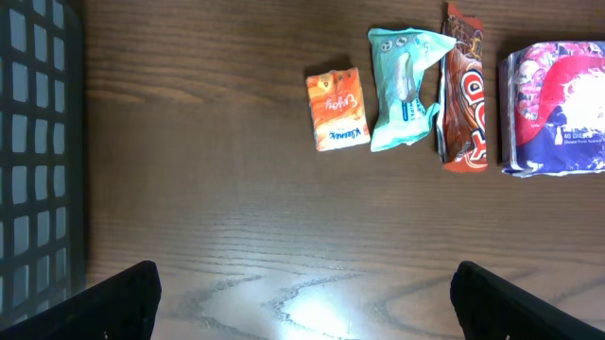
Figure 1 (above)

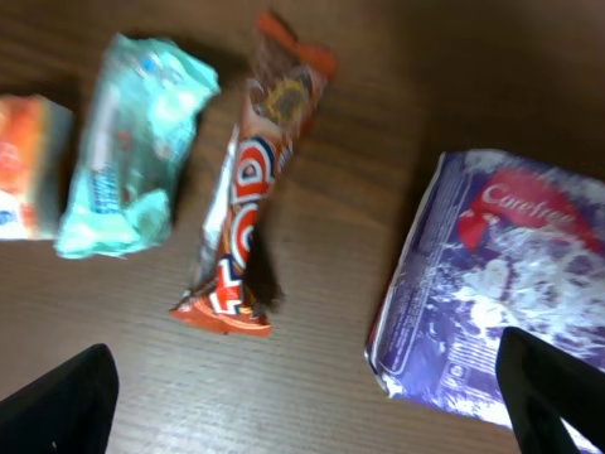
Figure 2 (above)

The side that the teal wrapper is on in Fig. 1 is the right.
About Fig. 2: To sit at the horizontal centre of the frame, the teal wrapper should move right.
